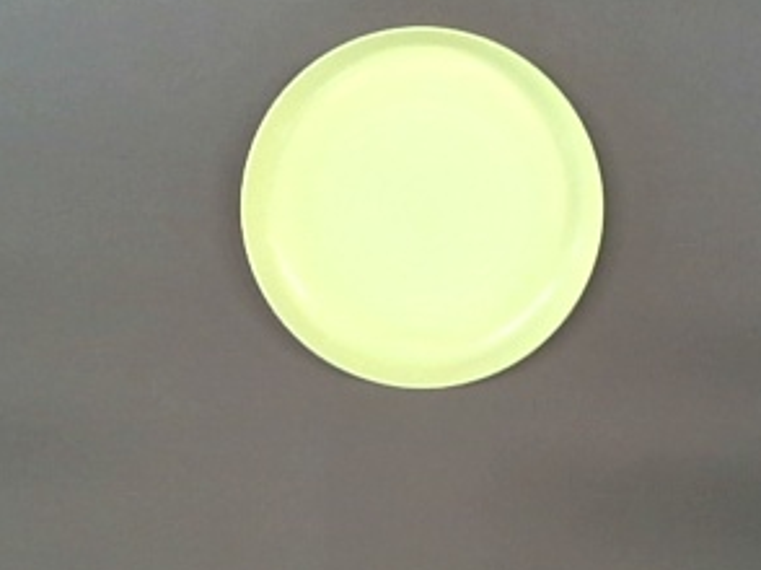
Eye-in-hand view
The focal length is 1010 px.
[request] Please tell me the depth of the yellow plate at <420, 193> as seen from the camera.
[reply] Depth: 52.5 cm.
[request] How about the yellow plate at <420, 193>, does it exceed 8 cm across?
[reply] yep
